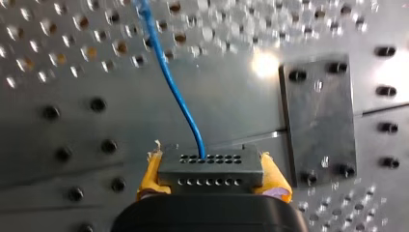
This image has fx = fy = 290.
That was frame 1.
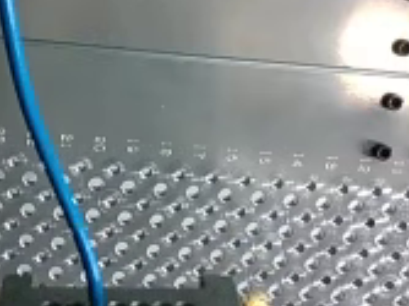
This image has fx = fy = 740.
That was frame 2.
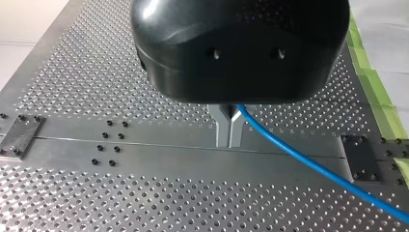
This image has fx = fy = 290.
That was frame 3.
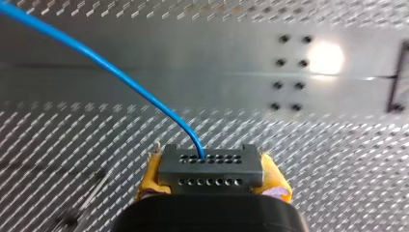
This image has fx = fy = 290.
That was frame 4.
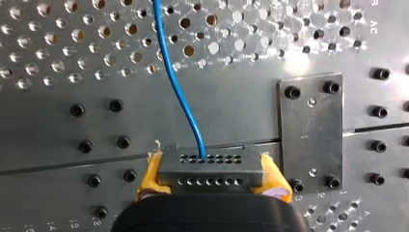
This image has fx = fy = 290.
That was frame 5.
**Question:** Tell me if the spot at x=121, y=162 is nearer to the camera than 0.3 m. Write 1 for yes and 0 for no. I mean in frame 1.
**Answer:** 1

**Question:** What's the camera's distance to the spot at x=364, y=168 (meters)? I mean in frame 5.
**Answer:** 0.254 m

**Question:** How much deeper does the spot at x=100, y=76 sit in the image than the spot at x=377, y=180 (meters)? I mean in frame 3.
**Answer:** 0.165 m

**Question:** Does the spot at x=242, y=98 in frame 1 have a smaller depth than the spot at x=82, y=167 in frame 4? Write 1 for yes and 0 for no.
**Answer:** 1

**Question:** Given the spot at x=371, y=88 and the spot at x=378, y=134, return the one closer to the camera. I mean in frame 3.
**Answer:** the spot at x=378, y=134

